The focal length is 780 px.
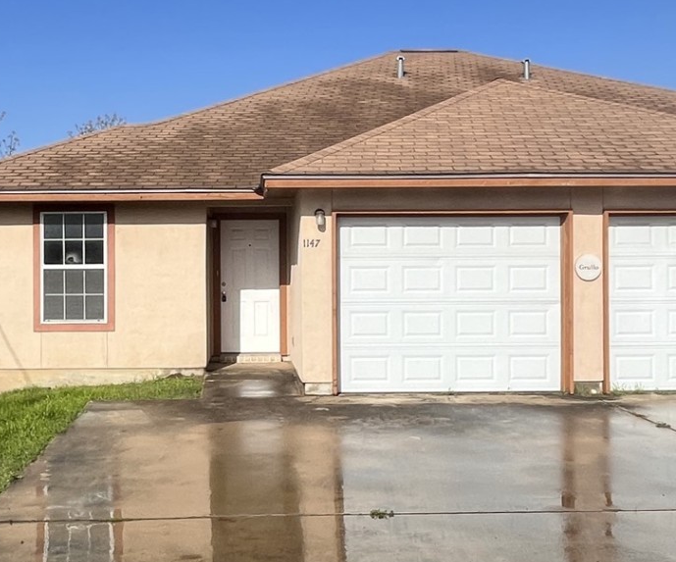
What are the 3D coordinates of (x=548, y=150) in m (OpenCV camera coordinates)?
(2.79, -1.73, 10.50)

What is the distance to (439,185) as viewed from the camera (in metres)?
9.81

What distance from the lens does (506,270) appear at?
412 inches

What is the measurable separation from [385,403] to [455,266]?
2080 mm

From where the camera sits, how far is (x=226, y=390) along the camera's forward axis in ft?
34.0

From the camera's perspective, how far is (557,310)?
10.4 meters

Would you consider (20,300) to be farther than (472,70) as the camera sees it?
No

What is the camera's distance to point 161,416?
29.2ft

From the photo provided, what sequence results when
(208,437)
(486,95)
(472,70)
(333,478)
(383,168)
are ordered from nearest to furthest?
(333,478) < (208,437) < (383,168) < (486,95) < (472,70)

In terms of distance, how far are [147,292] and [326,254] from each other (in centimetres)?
314

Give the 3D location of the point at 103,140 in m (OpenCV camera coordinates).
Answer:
(-3.98, -2.38, 13.06)

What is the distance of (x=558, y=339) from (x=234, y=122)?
7129 mm

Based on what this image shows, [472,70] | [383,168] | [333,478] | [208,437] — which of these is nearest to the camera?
[333,478]

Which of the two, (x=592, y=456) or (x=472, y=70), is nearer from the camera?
(x=592, y=456)

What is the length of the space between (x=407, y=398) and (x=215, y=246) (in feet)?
14.8

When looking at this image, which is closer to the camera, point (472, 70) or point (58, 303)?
point (58, 303)

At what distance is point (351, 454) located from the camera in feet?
23.6

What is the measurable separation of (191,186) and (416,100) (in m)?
6.12

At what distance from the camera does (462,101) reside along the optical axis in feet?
40.1

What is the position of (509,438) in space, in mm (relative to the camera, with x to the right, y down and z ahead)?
(1709, 1577, 7868)

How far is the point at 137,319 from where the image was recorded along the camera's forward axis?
11.6m

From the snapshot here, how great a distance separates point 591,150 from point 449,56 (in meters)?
9.42

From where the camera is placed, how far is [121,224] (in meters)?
11.6
